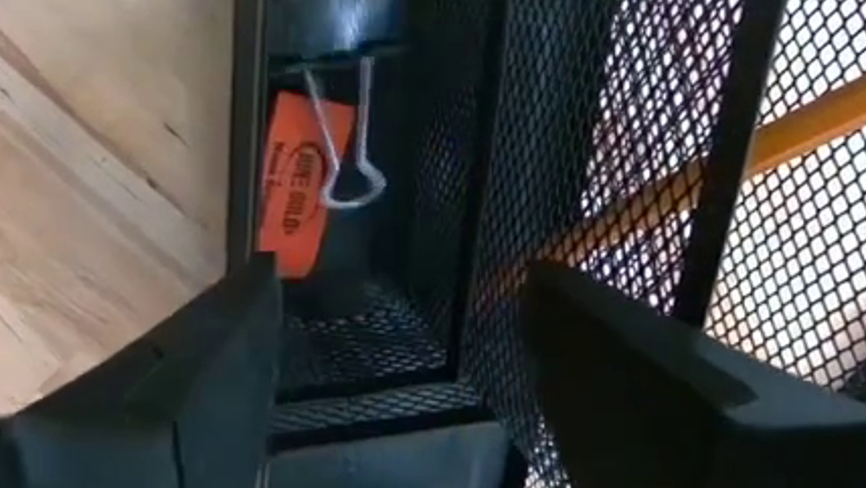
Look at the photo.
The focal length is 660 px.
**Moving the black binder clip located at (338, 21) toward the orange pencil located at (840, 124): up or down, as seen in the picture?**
Down.

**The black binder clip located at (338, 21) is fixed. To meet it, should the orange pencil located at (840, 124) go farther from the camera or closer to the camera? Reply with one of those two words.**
Farther.

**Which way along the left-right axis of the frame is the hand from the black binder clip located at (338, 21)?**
Right.

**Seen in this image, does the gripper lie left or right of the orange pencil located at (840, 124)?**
Left.

